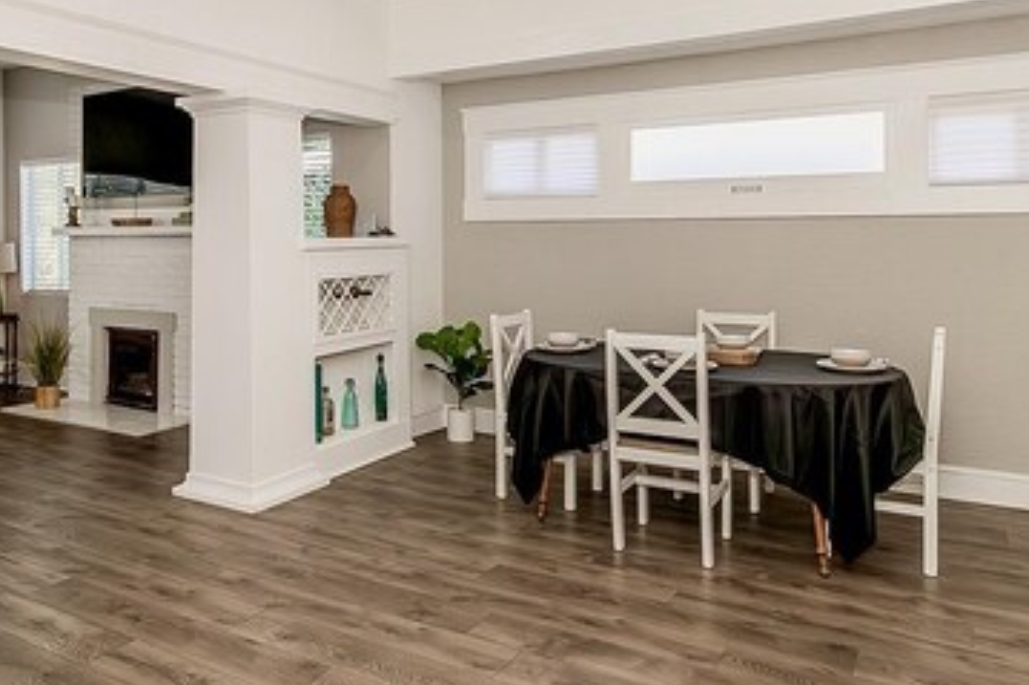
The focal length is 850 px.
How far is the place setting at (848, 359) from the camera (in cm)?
370.1
